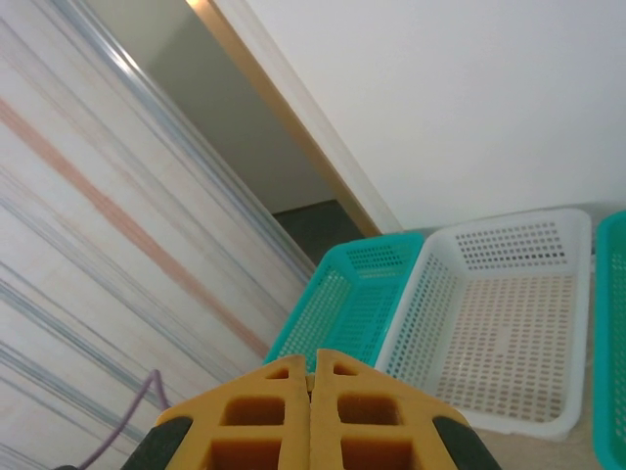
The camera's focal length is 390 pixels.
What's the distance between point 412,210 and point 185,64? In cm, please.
approximately 264.0 cm

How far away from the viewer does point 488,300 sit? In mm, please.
approximately 669 mm

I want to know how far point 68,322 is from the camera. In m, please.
approximately 0.715 m

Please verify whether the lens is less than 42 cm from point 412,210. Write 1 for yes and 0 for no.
0

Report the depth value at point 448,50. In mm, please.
approximately 557 mm

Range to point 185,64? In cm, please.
approximately 287.7 cm

